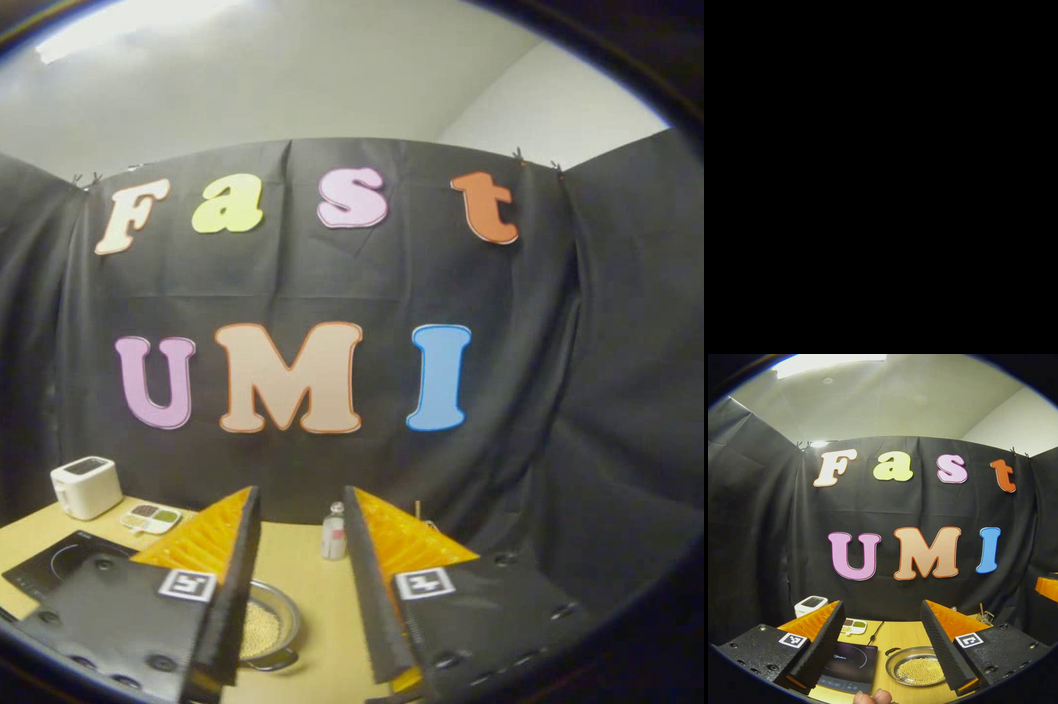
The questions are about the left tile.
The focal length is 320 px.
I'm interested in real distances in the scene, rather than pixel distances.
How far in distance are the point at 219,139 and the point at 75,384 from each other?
1.391 meters

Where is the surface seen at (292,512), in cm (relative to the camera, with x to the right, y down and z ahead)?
(-15.4, 52.7, 78.4)

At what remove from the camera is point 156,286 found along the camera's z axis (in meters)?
0.769

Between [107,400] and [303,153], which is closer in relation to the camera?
[107,400]

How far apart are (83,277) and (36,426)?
0.605 metres

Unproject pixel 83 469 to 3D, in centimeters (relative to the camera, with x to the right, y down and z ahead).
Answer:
(-73.5, 37.7, 57.8)

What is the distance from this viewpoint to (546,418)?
820 mm

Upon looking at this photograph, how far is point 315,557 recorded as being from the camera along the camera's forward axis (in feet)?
2.045

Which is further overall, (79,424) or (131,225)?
(131,225)

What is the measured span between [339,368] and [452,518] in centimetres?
63.5

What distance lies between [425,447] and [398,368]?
263mm

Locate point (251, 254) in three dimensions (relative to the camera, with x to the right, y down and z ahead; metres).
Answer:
(-0.270, -0.311, 0.803)

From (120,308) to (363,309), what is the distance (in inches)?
28.70

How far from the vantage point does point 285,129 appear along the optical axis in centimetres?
113.7

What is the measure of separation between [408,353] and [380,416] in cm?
20.2

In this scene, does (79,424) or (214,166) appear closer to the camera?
(79,424)

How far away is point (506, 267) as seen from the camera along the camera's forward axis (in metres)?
0.879

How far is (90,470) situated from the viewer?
0.586 meters

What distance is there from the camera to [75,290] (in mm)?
744

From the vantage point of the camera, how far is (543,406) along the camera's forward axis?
2.714 feet

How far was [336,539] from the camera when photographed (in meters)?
0.604
